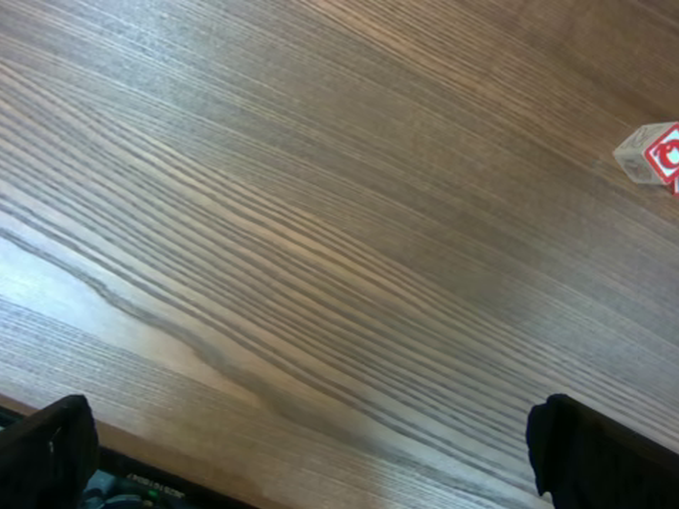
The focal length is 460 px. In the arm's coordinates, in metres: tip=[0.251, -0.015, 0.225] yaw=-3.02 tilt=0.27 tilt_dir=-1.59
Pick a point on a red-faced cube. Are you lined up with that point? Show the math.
Red-faced cube: at (655, 155)
Going straight down, the gripper lands at: (305, 242)
Offset right in the image: about 0.226 m
Offset up in the image: about 0.063 m
Image right, in the arm's axes = (cos(yaw), sin(yaw)) = (cos(-3.02), sin(-3.02)) = (-0.993, -0.121)
Image up, in the arm's axes = (-sin(yaw), cos(yaw)) = (0.121, -0.993)
Move = offset right * image right + offset up * image up = 0.226 * (-0.993, -0.121) + 0.063 * (0.121, -0.993) = (-0.217, -0.090) m
Target = tip + move = (0.251, -0.015) + (-0.217, -0.090) = (0.034, -0.105) m
Distance to move = sqrt((-0.217)^2 + (-0.090)^2) = 0.235 m
Lined up (within 0.02 m)? 0.235 >= 0.02, so no
